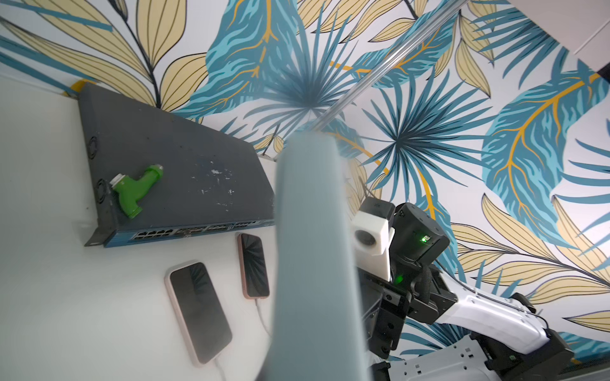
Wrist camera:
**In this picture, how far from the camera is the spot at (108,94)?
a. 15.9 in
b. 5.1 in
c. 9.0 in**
a

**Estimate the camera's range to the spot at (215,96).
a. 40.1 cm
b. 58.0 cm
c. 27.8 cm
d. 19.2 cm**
b

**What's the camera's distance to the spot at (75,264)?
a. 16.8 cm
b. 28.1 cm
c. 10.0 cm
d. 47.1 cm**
b

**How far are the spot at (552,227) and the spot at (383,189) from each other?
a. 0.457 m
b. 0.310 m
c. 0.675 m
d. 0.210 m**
a

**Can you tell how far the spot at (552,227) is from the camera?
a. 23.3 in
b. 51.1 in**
a

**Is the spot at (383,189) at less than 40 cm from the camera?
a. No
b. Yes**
a

